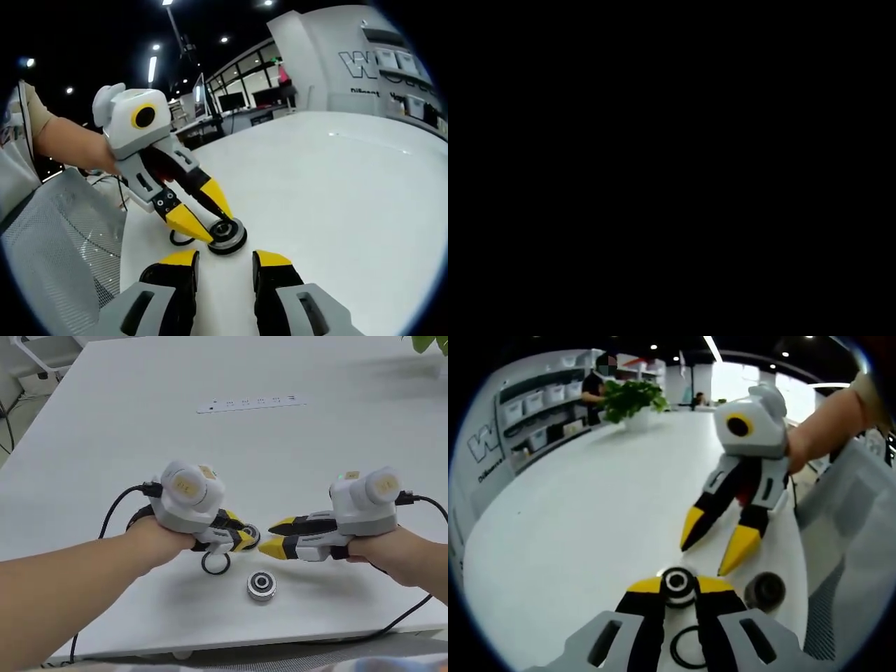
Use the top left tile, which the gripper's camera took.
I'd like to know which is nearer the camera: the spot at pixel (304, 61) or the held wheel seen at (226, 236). held wheel seen at (226, 236)
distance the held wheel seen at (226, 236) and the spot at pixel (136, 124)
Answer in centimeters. 13.6
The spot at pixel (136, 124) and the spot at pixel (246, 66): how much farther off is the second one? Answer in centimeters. 293.2
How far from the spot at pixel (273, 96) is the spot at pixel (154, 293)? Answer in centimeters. 303.2
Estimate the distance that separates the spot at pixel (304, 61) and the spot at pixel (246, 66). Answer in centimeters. 210.9
